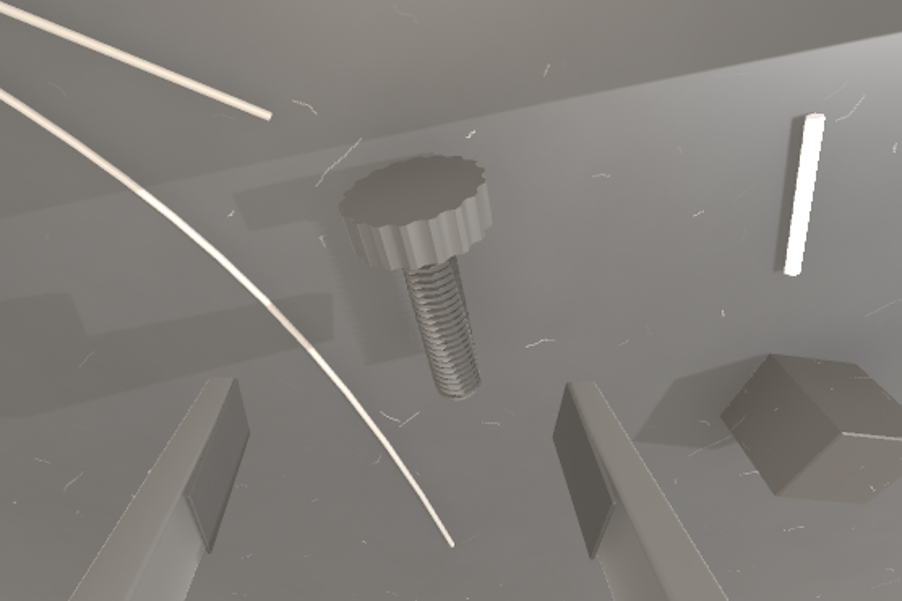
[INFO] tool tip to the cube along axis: 38 mm
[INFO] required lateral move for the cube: right
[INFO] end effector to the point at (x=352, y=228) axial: 34 mm
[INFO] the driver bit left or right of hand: right
